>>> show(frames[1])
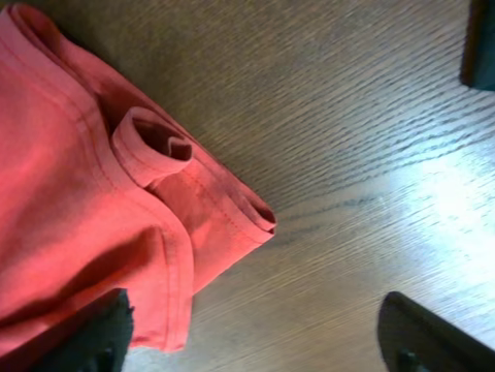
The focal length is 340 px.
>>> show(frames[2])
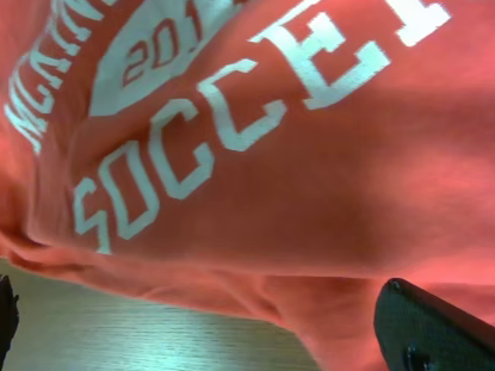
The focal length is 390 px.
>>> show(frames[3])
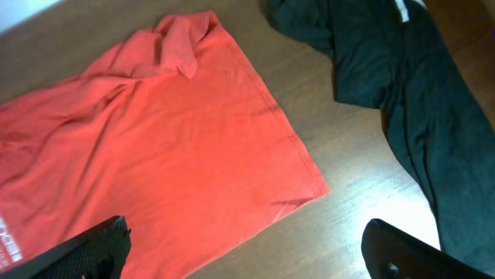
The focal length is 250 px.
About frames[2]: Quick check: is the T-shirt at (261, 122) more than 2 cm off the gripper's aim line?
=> Yep
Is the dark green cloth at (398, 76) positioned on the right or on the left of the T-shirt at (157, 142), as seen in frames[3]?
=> right
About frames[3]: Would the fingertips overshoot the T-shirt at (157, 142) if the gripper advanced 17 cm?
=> Nope
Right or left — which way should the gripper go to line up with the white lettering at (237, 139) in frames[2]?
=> right
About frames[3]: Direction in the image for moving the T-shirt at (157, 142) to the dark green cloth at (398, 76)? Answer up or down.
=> up
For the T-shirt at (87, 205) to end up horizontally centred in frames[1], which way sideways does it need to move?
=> right
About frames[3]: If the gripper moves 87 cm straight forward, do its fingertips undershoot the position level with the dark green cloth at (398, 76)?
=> Nope
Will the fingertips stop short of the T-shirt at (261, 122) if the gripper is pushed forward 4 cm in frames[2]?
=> Yep
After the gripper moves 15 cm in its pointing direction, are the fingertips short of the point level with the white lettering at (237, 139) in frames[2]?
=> Nope
